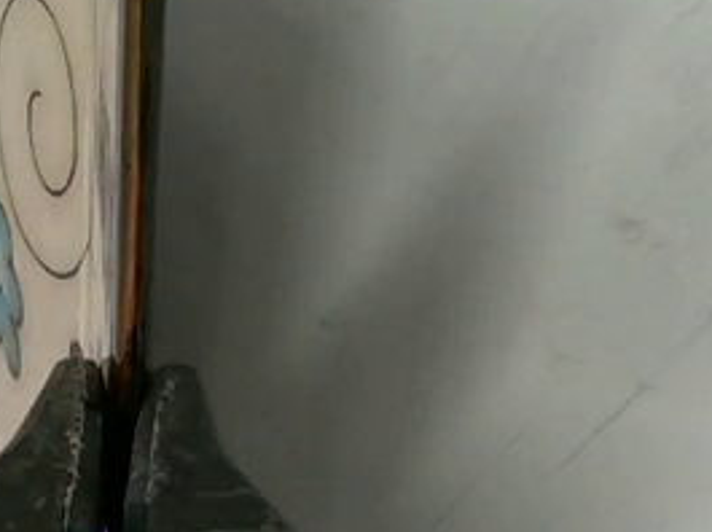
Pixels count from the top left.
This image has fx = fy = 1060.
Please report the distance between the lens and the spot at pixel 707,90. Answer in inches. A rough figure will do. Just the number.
7
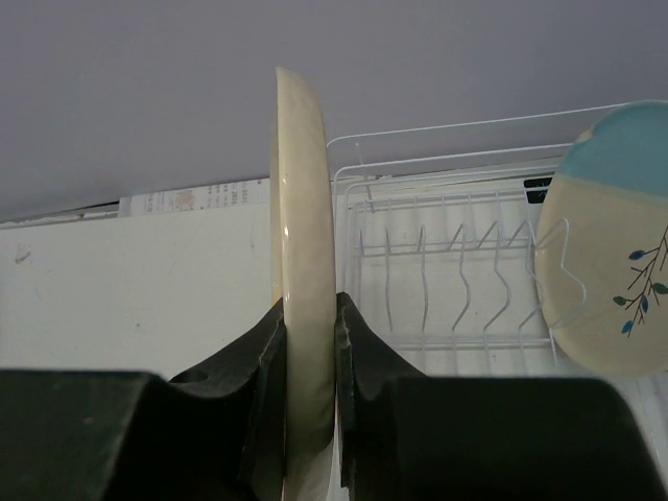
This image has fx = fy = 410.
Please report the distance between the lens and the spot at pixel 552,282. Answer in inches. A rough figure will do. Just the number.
15
